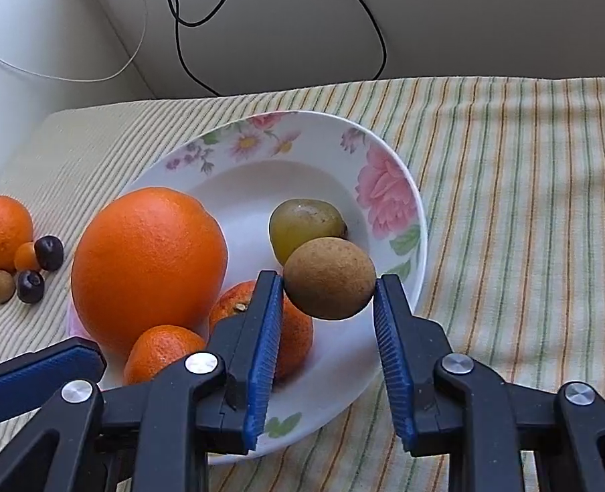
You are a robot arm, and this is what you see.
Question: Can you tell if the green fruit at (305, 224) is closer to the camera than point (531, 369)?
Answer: No.

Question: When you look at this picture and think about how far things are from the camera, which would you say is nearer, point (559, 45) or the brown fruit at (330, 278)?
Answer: The brown fruit at (330, 278).

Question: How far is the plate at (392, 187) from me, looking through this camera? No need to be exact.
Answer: ~16 cm.

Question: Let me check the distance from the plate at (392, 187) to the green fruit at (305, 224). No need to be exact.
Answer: ~4 cm.

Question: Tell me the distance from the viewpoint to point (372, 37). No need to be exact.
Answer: ~42 cm.

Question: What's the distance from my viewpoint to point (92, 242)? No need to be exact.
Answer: ~15 cm.

